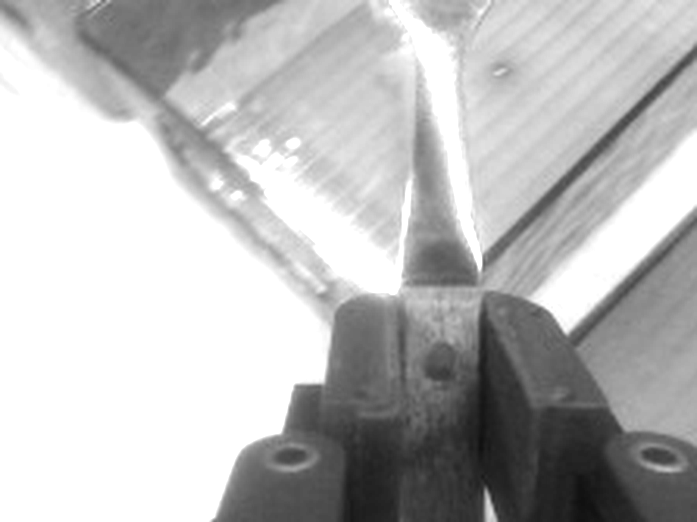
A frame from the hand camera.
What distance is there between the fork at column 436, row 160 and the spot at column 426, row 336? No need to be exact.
23mm
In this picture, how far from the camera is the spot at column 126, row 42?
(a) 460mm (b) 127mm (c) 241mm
c
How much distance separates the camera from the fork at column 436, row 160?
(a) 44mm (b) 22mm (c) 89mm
c
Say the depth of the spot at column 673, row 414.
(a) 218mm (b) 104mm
a
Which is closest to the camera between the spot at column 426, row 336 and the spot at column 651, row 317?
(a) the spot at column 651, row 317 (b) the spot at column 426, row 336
b
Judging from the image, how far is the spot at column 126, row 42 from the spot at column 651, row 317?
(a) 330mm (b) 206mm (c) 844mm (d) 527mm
b
